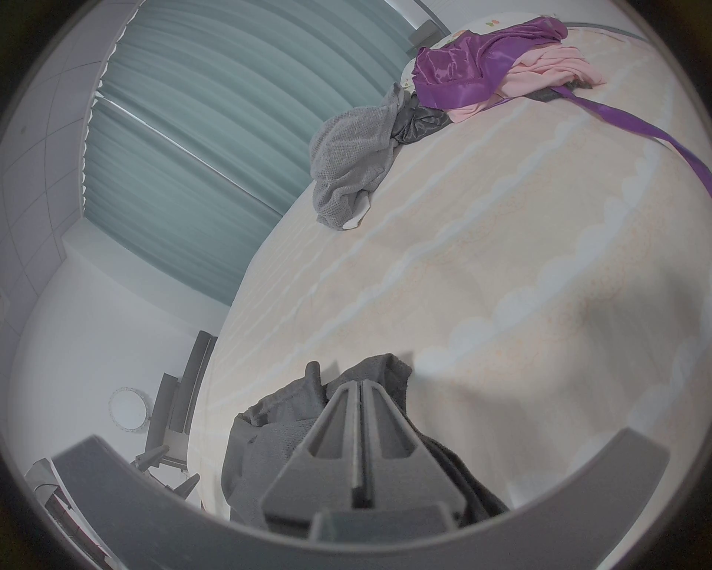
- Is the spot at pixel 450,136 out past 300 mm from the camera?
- no
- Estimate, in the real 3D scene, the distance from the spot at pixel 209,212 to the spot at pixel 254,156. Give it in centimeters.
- 65.8 cm
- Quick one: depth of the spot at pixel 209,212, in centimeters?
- 135.4 cm
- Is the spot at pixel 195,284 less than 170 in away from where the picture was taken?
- yes
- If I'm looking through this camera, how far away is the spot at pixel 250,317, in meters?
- 0.475 m
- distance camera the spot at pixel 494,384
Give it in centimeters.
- 6.9 cm
